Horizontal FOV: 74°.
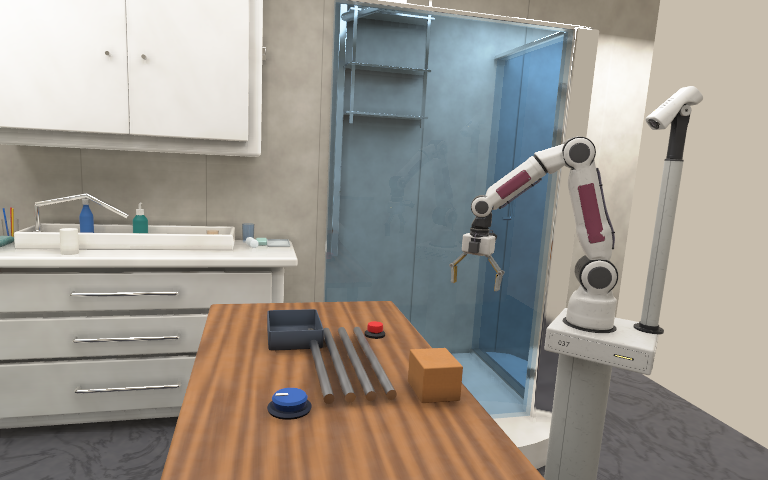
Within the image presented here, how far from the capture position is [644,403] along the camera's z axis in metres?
3.058

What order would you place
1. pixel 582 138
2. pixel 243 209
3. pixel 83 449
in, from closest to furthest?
1. pixel 582 138
2. pixel 83 449
3. pixel 243 209

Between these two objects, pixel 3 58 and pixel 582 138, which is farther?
pixel 3 58

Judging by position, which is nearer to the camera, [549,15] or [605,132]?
[549,15]

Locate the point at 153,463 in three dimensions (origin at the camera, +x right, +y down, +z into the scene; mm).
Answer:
(-1017, 986, 2235)

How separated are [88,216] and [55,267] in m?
0.355

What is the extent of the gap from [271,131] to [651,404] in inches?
108.02

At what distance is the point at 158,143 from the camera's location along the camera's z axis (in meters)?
2.306

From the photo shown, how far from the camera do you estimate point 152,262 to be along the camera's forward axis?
2298 millimetres

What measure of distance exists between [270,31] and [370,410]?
2188mm

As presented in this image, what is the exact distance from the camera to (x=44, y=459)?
7.285 feet

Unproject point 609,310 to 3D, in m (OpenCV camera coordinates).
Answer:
(0.714, 0.223, 1.604)

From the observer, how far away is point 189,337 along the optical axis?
243.2 centimetres

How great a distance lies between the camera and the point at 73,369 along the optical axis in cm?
233.2

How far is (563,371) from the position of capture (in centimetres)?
169.8

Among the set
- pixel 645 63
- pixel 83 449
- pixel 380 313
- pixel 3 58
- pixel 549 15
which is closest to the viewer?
pixel 380 313

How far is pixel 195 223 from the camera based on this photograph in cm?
275.0

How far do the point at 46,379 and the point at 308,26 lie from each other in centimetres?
214.7

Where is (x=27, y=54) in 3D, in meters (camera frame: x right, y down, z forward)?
(-1.460, -0.760, 2.074)

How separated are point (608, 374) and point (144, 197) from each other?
7.648 feet

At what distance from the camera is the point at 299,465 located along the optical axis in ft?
3.124

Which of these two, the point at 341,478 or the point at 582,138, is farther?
the point at 582,138

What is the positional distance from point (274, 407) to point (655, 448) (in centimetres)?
227.9
